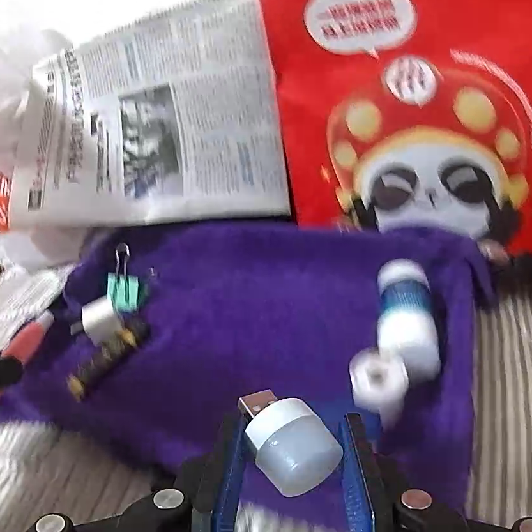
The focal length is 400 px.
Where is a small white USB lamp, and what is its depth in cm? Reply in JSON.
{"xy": [294, 446], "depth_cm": 10.6}
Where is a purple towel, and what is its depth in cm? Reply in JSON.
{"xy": [272, 325], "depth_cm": 28.3}
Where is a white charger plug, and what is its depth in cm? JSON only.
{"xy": [101, 320], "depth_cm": 28.2}
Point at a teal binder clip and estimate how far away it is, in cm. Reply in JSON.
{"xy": [123, 294], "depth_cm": 32.1}
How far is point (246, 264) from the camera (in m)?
0.33
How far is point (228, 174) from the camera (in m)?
0.32
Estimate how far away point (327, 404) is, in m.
0.21
